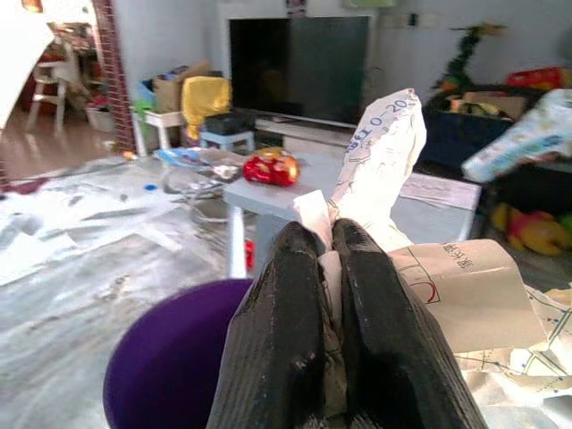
Query: What's the distance to point (491,257) from the camera position? Measure in centimetres. Leave out the unit.
Result: 8.1
Query: What's the distance to point (536,136) from the camera position? Measure in centimetres. Leave out the unit.
Result: 120.5
Query: What's the distance to point (79,396) from the camera position? Measure in centimetres. Leave out the unit.
Result: 99.0
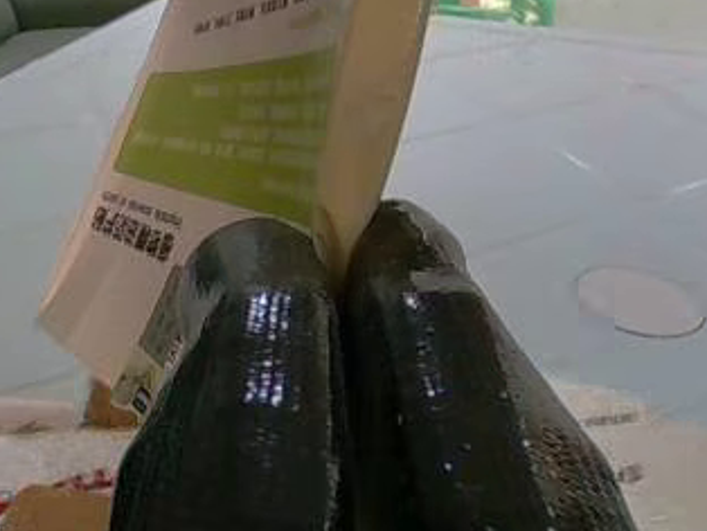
Query: What's the distance to point (215,136) from the camera position? Measure in centimetres. Leave out the unit.
Result: 14.1
Query: What's the distance to point (5,385) from the camera position? Measure in centimetres. Leave out the unit.
Result: 28.4
Query: What's the distance to point (151,111) from the camera position? Measure in centimetres. Leave out the unit.
Result: 17.2
